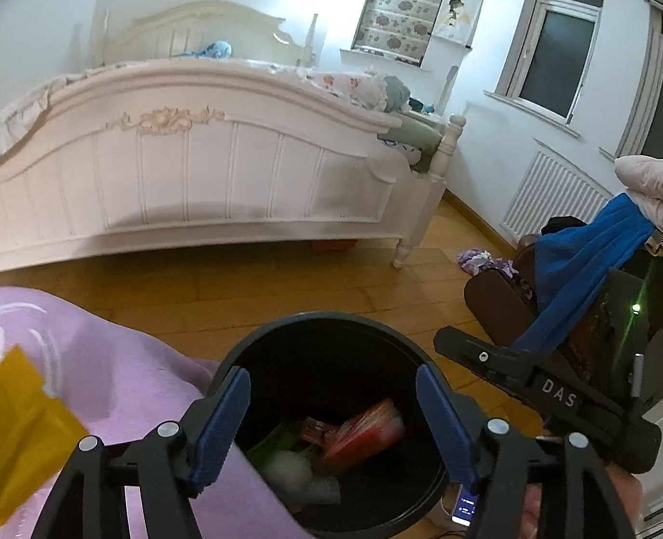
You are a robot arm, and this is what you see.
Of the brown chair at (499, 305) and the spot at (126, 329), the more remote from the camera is the brown chair at (499, 305).
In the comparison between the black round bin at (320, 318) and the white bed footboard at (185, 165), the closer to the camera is the black round bin.
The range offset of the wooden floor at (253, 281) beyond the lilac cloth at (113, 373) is 89 cm.
